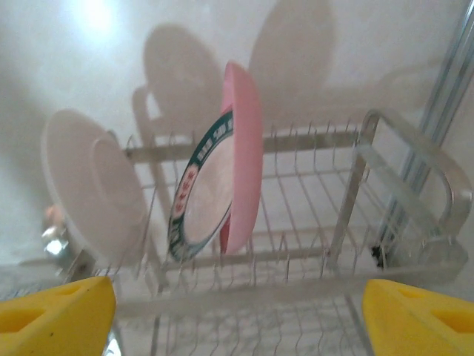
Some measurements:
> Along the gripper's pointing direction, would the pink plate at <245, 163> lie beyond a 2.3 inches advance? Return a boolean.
true
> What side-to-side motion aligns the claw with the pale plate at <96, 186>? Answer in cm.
left by 14 centimetres
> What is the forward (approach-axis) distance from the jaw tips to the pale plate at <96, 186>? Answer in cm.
18 centimetres
